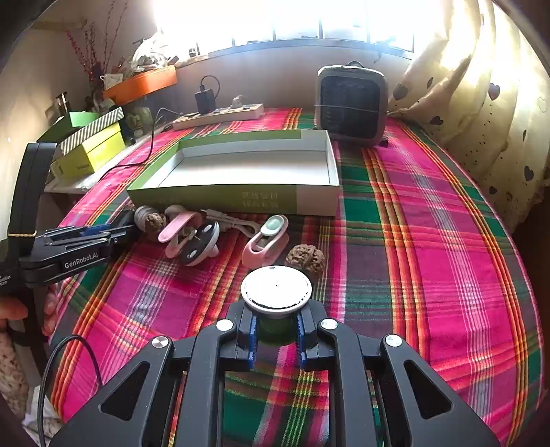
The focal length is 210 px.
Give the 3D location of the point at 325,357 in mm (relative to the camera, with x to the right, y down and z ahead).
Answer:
(18, 45, 64)

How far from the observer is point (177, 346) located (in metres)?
0.067

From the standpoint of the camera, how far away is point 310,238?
0.600ft

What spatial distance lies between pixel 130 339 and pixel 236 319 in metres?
0.116

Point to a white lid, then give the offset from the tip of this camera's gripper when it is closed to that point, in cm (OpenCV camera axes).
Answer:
[276, 288], offset (0.0, -1.0, -3.3)

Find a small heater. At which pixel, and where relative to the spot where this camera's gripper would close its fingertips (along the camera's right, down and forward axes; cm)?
(351, 103), offset (11.7, -23.0, 13.6)

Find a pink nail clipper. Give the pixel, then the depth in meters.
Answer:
(266,239), 0.166 meters

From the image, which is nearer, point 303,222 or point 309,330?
point 309,330

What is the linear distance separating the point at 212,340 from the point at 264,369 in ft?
0.211

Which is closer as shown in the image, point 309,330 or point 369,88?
point 309,330

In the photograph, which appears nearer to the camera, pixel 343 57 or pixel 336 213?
pixel 336 213

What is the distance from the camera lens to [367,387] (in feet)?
0.144

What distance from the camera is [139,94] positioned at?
45.4 centimetres

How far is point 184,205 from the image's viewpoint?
21.5 cm

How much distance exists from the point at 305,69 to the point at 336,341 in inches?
26.03

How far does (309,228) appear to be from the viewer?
19.1 cm

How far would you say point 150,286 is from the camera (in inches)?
6.25

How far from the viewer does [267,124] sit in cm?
42.1

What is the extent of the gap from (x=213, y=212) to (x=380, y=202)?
0.174 m

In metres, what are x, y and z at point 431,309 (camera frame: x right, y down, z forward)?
(0.120, 0.060, 0.119)
